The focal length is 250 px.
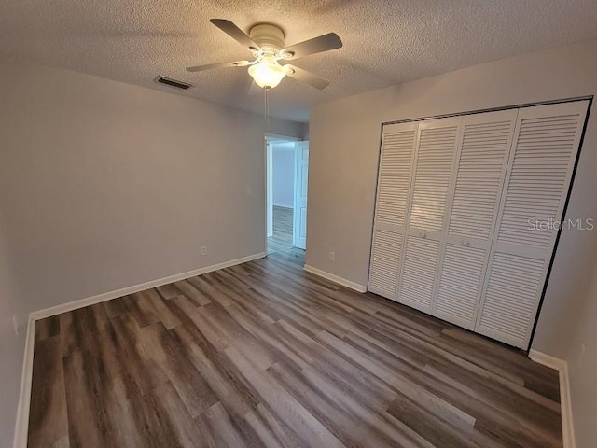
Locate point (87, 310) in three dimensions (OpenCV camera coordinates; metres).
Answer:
(-2.11, 0.86, 2.48)

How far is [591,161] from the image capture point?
5.36 feet

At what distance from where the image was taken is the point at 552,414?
151 cm

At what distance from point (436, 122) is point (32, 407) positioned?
140 inches

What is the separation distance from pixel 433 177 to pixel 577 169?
906mm

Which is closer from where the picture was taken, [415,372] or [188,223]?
[415,372]

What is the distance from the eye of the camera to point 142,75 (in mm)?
2299

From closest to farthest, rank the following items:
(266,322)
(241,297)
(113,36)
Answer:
(113,36) → (266,322) → (241,297)

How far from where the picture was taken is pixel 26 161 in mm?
2107

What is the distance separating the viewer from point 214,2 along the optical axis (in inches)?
51.9

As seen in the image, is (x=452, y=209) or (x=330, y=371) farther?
(x=452, y=209)

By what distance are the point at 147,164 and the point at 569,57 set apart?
3694mm

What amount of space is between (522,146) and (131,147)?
140 inches

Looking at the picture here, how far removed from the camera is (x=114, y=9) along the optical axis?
1.38 meters

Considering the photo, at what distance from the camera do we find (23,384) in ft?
4.99

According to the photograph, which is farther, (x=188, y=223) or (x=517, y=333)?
(x=188, y=223)

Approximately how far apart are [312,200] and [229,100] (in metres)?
1.63

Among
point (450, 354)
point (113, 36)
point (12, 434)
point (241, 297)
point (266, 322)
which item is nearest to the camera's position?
point (12, 434)

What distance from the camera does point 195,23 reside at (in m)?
1.51

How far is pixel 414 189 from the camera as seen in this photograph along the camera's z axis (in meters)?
2.47

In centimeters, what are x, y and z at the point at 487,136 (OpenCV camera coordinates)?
(153, -71, 202)

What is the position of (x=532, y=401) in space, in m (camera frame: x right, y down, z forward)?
(1.50, 1.14, 1.60)

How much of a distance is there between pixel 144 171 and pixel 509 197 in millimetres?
3499
